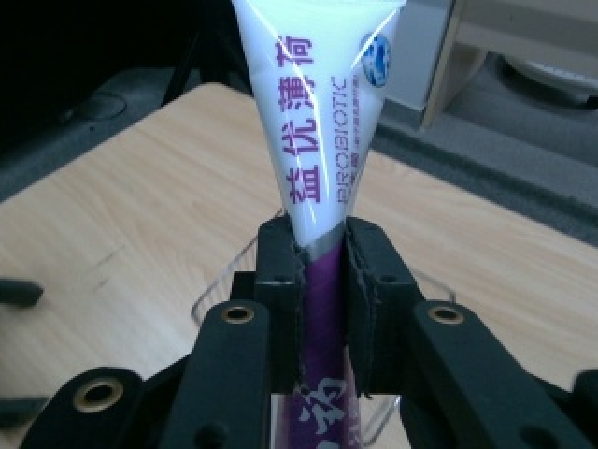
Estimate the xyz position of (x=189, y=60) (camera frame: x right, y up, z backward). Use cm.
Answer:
(-38.6, 57.6, -141.2)

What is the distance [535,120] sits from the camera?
4.989ft

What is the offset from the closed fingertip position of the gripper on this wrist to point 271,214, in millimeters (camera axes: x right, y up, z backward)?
(-31, 17, -289)

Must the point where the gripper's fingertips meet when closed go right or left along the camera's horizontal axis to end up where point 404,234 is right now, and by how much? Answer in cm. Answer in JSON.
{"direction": "right", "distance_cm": 9.5}

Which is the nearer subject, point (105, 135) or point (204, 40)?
point (204, 40)

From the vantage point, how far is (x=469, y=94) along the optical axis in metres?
1.633

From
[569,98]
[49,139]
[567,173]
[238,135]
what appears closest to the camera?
[238,135]

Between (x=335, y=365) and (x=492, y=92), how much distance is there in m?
1.820

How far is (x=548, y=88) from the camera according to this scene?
1.661m

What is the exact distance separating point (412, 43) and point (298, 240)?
140.8 centimetres

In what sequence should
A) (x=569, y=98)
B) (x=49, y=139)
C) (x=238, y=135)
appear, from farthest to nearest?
(x=569, y=98)
(x=49, y=139)
(x=238, y=135)

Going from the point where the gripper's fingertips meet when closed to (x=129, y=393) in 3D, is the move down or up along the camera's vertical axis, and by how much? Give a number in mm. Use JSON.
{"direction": "down", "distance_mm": 17}

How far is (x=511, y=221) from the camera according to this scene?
40.1cm

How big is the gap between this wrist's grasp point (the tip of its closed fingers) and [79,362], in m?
0.272

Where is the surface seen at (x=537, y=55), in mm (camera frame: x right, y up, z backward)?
(662, 471, -1152)

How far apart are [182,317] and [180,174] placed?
17.4 centimetres

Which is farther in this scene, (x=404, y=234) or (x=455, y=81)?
(x=455, y=81)

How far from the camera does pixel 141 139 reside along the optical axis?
1.572 feet

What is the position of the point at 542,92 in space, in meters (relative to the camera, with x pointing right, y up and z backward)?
(0.968, 0.524, -1.648)

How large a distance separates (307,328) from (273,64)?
0.059 meters

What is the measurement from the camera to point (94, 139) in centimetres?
149.4

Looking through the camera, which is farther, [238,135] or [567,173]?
[567,173]

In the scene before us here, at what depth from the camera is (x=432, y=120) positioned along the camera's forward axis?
148.7 centimetres

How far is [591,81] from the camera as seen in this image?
1.510 m

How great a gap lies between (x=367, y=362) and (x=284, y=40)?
0.226 ft

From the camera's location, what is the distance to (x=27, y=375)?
0.962ft

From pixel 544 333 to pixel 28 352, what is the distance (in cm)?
40.2
